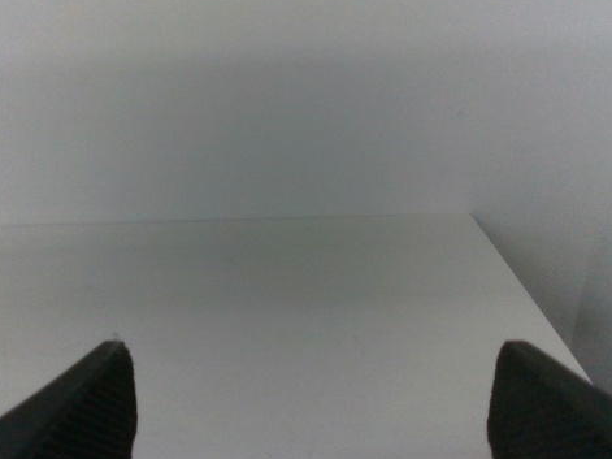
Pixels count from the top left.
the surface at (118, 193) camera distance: 63.7 cm
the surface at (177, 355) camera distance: 43.0 cm
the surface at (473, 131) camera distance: 62.9 cm
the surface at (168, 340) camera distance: 44.8 cm
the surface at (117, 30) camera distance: 56.4 cm
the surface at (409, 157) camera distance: 63.7 cm
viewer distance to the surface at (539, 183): 65.8 cm
